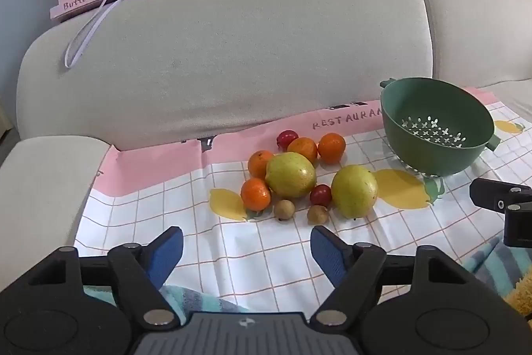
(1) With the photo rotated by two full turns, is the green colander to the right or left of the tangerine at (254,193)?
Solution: right
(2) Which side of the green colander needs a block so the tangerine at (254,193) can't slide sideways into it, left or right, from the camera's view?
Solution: left
